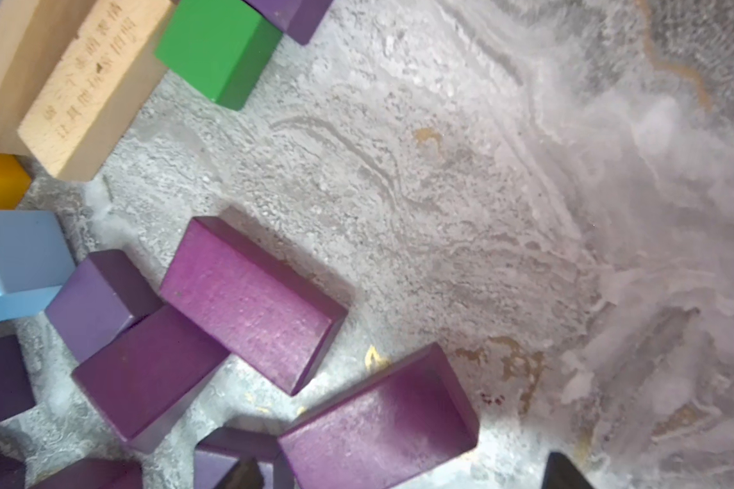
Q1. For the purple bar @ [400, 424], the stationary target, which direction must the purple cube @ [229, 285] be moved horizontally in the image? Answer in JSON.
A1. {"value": "right"}

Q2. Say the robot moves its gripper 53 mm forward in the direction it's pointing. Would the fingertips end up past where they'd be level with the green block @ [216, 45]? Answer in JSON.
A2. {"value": false}

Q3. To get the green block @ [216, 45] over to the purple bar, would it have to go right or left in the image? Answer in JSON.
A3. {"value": "right"}

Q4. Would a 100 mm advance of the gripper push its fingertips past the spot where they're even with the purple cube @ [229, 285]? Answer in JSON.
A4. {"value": true}

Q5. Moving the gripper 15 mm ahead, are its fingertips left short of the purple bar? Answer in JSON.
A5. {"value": true}

